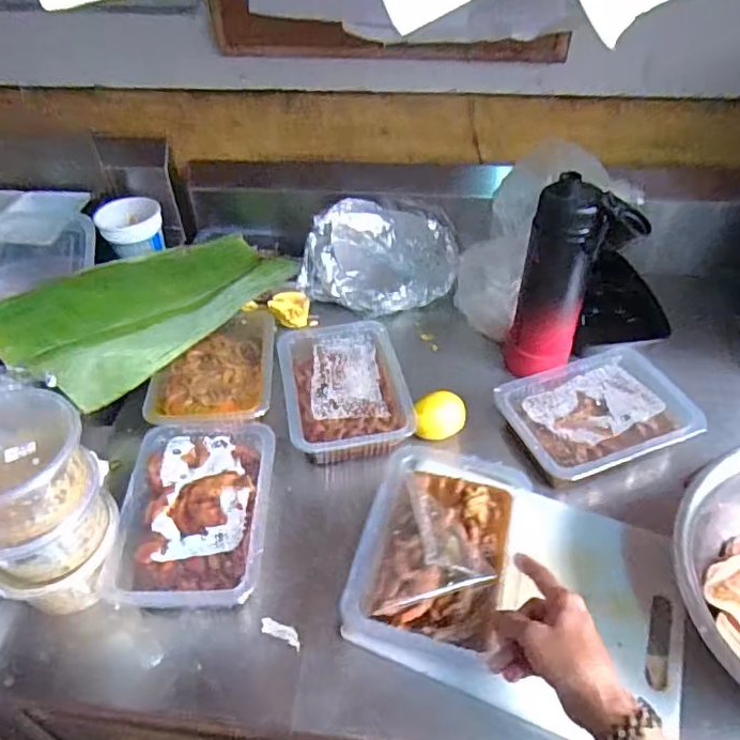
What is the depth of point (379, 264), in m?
0.809
